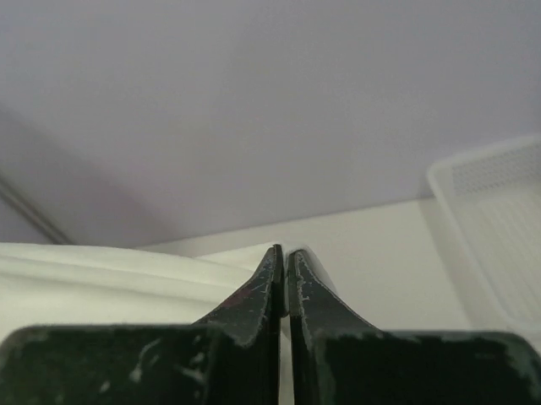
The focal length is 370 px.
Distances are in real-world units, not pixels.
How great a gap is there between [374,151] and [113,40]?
19.44 inches

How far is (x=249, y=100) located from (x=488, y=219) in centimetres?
49.0

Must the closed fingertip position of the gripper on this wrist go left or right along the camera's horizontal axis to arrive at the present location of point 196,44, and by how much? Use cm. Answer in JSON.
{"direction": "left", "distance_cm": 12.6}

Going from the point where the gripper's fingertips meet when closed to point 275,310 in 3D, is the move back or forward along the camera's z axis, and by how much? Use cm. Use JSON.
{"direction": "back", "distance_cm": 6.4}

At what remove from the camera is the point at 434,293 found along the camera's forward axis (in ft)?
1.937

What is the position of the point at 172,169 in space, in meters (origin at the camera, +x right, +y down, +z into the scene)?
(-0.210, -0.072, 0.804)

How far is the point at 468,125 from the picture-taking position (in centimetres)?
62.5

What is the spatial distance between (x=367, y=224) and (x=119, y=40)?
0.568 metres

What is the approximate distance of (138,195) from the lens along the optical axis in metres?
0.877

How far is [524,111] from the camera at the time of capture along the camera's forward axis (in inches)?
23.27

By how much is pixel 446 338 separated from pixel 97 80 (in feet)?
2.493

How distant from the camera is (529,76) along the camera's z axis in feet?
1.806

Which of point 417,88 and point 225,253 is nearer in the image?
point 417,88

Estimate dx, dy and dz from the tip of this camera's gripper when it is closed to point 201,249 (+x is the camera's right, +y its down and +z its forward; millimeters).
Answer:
(-172, 92, 752)

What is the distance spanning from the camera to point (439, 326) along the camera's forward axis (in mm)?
548

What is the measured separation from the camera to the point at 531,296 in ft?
1.712

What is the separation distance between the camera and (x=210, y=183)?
2.676 ft

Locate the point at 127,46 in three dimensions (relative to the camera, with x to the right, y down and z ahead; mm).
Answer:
(-238, -260, 625)

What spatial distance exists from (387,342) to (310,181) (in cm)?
74.2

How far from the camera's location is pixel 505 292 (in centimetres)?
54.2

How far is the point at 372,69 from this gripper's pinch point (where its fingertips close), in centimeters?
52.2

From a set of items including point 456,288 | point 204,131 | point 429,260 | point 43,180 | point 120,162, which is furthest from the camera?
point 43,180

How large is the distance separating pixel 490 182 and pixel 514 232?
0.105 metres

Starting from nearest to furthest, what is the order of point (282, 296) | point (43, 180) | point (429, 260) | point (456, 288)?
point (282, 296), point (456, 288), point (429, 260), point (43, 180)

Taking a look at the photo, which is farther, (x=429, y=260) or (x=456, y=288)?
(x=429, y=260)

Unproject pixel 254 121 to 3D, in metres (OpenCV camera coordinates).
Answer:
(-0.030, -0.152, 0.689)

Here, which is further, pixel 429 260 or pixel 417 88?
pixel 429 260
